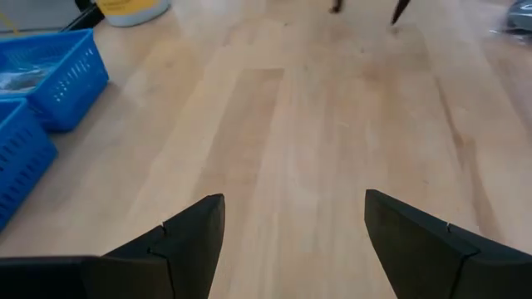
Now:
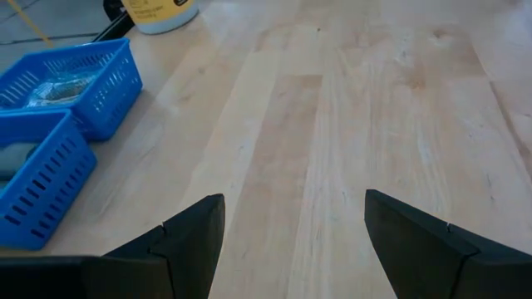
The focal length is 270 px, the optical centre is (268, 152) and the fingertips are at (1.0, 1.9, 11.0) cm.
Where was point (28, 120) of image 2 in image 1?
out of view
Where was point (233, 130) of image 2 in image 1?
[195, 123]
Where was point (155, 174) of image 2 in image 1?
[115, 165]
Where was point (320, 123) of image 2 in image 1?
[278, 114]
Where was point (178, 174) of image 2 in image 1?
[137, 165]
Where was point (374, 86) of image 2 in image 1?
[332, 80]
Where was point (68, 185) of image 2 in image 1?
[24, 175]
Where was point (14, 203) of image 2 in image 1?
out of view
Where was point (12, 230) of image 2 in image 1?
out of view
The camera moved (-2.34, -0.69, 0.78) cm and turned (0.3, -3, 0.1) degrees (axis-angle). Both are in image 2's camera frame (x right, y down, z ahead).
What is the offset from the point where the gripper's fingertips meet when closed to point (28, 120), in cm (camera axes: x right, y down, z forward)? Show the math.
Same point in image 1: out of view, so can't triangulate
Depth: about 23.3 cm
Right of the camera: about -21.0 cm
Down from the camera: about -2.8 cm
From the fingertips = (right, down, depth) - fingertips = (-21.0, -2.8, 23.3) - (1.0, 1.9, 11.0) = (-22.0, -4.7, 12.3) cm
Between the fingers? no
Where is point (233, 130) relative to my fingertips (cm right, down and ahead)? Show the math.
Same point in image 1: (195, 123)
Lens distortion: small
Corrected for the turn = (195, 123) rotated by (-0.3, 3, -0.1) degrees = (210, 125)
Shift in x = 210 - 233 = -23 px
Pixels from centre = 210 - 268 = -58 px
Depth = (focal length * move right - pixels from centre * move ahead) / shift = (270 * (-2.34) - (-58) * 0.78) / (-23) = (-631.8 - (-45.24)) / (-23) = -586.56 / (-23) = 25.5 cm
Right of the camera = (x - centre x) * depth / focal length = (233 - 268) * 25.5 / 270 = -3.3 cm
Down from the camera = (y - centre y) * depth / focal length = (130 - 152) * 25.5 / 270 = -2.1 cm
From the fingertips = (right, down, depth) - fingertips = (-3.3, -2.1, 25.5) - (1.0, 1.9, 11.0) = (-4.3, -4.0, 14.5) cm
Between the fingers? no
